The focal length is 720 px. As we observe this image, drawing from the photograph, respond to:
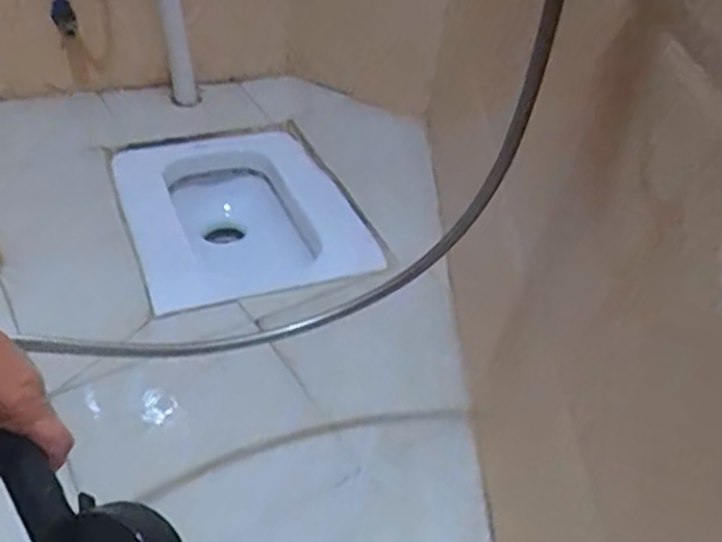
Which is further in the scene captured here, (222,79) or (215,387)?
(222,79)

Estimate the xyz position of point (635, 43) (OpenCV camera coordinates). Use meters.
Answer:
(0.150, -0.125, 0.398)

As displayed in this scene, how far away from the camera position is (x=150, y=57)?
1377 mm

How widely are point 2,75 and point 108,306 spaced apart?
0.522 meters

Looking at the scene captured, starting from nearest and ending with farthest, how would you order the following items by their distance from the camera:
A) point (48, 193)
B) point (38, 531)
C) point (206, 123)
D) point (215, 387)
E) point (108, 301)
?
point (38, 531), point (215, 387), point (108, 301), point (48, 193), point (206, 123)

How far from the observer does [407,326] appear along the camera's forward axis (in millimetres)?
941

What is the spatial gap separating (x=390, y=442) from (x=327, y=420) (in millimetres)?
99

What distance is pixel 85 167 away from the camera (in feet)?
4.275

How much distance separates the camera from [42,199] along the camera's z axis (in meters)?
1.297

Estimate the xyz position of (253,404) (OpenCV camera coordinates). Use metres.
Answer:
(-0.139, 0.174, 0.930)

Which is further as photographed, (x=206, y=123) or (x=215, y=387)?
(x=206, y=123)

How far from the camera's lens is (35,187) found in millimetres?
1313

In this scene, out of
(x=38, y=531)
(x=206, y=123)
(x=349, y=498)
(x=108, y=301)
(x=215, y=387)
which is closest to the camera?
(x=38, y=531)

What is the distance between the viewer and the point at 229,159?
1.399 m

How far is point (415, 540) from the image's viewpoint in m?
0.788

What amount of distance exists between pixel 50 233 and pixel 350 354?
640mm

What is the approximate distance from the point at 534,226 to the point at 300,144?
2.309 ft

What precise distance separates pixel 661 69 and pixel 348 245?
83.3cm

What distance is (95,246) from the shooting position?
1.202 metres

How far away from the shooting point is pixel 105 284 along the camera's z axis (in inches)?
45.93

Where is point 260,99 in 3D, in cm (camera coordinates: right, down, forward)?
(-20.5, -35.1, 146.8)

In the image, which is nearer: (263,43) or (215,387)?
(215,387)

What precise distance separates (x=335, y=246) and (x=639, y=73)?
820 mm
